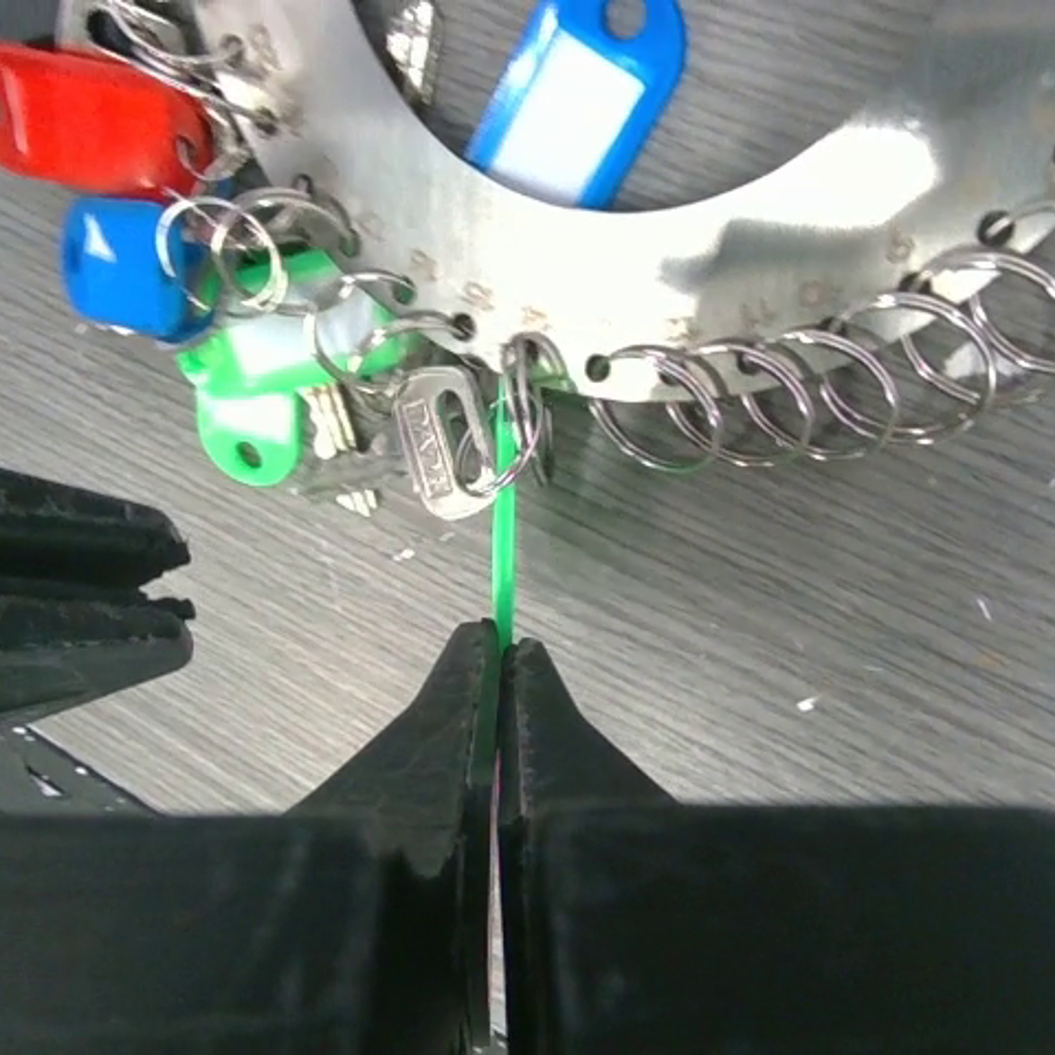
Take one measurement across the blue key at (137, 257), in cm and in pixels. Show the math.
Actual span ≈ 2.2 cm
Edges: (137, 201), (137, 330)
Span in the image = 330 − 201 = 129 px
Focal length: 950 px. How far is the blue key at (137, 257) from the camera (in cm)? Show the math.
Distance = focal length × actual span ÷ span in the image = 950 × 2.2 ÷ 129 = 16.2 cm
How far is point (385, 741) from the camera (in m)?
0.098
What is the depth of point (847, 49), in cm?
11.8
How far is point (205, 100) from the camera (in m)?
0.152
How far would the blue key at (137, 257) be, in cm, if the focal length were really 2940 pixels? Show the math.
Distance = focal length × actual span ÷ span in the image = 2940 × 2.2 ÷ 129 = 50.1 cm
